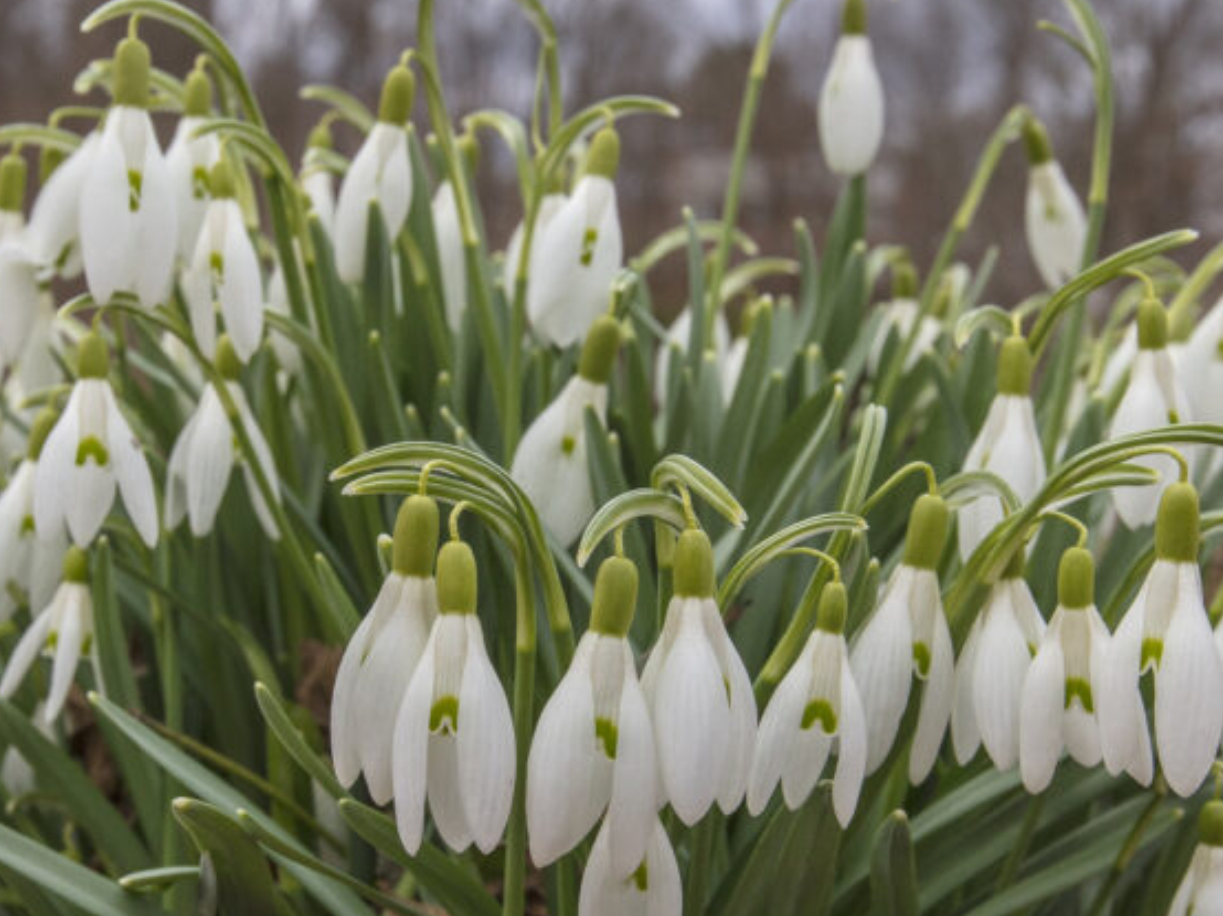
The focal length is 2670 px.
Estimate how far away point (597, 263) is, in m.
0.308
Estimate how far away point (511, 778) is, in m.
0.240
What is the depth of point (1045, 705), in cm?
25.2
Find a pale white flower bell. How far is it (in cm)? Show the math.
Pixel: (597, 742)
Edge pixels: (590, 868), (614, 559)
Size in the image = √((614 − 590)² + (868 − 559)²) = 310 px
Real size ≈ 2.7 cm
Depth = focal length × real size ÷ size in the image = 2670 × 2.7 ÷ 310 = 23.3 cm
